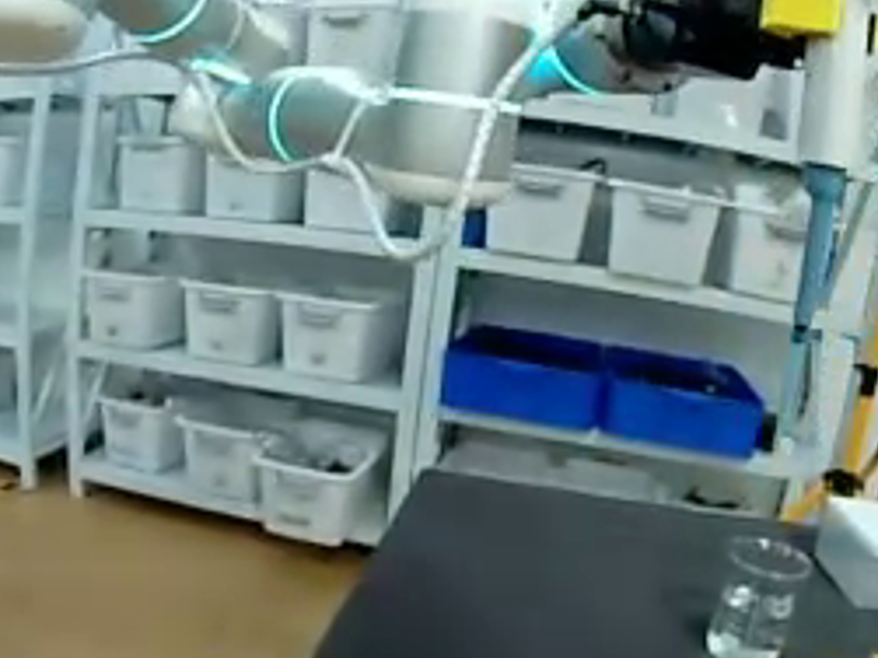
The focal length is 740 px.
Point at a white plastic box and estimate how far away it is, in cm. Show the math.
Location: (540, 222)
Endpoints: (532, 257), (547, 171)
Size in the image = √((547 − 532)² + (257 − 171)²) = 87 px
True size ≈ 22.3 cm
Distance from the camera = focal length × true size / size in the image = 740 × 22.3 / 87 = 189.7 cm
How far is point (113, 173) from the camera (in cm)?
228.8
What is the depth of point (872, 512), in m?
0.68
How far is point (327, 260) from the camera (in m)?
2.42
